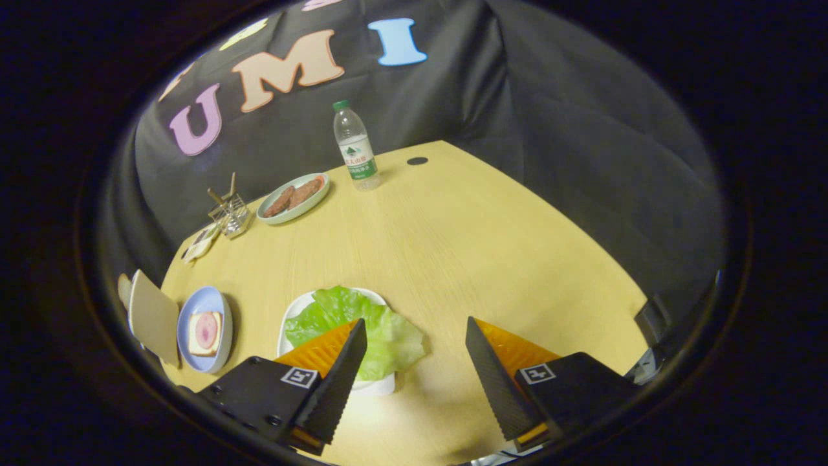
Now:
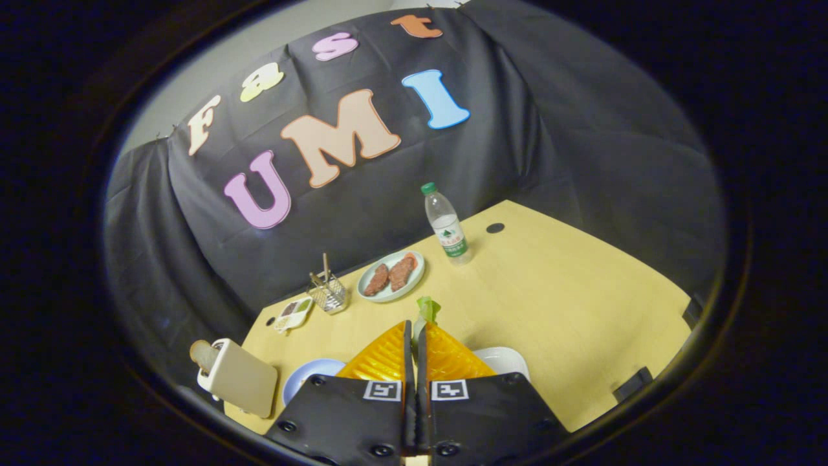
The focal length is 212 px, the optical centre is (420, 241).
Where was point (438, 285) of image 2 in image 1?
[335, 207]
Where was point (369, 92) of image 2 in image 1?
[330, 32]
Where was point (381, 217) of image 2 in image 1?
[303, 144]
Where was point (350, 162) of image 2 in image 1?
[286, 88]
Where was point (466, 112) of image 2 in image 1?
[423, 56]
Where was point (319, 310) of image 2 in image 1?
[221, 236]
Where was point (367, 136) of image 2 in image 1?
[311, 67]
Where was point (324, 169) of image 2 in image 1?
[258, 96]
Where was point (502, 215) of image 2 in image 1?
[430, 151]
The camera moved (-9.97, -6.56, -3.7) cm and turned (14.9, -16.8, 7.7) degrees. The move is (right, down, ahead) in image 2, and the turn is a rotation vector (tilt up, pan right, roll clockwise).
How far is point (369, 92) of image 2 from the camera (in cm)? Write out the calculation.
In image 1: (330, 32)
Lens distortion: too large to triangulate
Estimated depth ~ 59.6 cm
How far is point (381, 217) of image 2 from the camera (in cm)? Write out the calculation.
In image 1: (303, 144)
Lens distortion: too large to triangulate
Estimated depth ~ 81.4 cm
